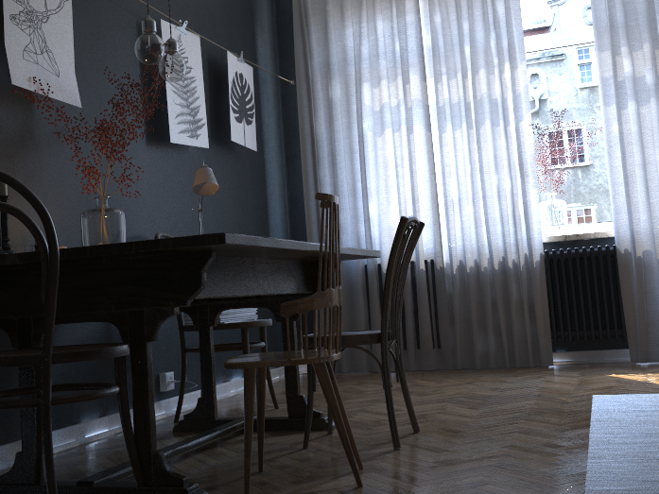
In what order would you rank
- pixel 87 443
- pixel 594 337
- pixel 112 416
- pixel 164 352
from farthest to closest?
pixel 594 337, pixel 164 352, pixel 112 416, pixel 87 443

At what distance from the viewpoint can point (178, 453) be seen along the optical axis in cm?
289

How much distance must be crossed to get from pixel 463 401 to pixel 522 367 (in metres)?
1.56

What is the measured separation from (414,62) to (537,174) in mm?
1133

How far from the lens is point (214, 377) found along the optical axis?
3647 millimetres

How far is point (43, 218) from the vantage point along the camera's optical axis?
200 cm

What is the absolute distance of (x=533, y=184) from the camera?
18.1 feet

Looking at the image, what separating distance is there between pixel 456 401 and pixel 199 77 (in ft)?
7.45

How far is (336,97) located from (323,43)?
399mm

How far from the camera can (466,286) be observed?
562cm

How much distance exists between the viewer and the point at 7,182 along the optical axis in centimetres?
198

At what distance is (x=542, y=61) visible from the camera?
5.90m

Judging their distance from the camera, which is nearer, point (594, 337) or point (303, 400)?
point (303, 400)

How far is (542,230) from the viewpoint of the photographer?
567cm

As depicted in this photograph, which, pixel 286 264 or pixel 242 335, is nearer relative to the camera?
pixel 286 264

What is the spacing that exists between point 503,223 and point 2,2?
3426 millimetres

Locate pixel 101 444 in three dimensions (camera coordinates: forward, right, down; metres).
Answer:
(3.44, -0.94, 0.81)

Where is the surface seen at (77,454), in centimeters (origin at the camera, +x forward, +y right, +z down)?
(322, -98, 80)

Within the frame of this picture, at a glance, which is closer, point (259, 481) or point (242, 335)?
point (259, 481)

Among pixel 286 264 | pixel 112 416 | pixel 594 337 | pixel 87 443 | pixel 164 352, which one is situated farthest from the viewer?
pixel 594 337

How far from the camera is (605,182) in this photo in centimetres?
575

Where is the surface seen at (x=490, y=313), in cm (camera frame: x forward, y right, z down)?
(553, 104, 43)

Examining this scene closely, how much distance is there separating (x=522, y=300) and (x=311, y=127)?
1887 mm
